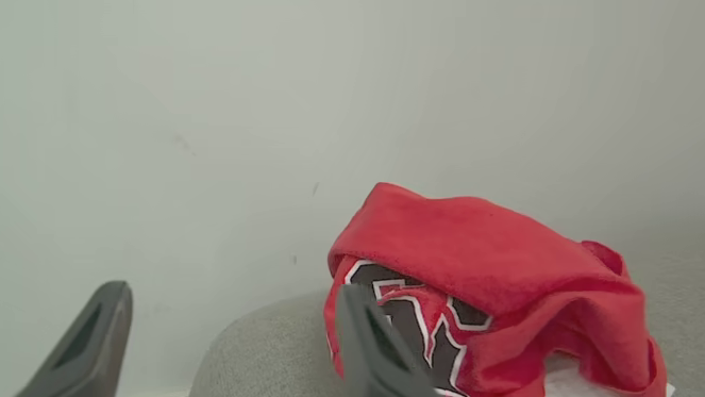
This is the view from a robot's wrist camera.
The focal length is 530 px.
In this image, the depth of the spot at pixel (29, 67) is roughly 19.1 inches.
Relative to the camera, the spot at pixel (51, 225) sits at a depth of 21.1 inches.
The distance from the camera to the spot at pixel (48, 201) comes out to 20.7 inches.
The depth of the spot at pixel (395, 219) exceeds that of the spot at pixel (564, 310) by 2.3 inches.
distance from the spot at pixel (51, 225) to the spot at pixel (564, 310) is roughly 20.5 inches
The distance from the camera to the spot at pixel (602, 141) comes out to 30.2 inches.
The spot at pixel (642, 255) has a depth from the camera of 17.5 inches.
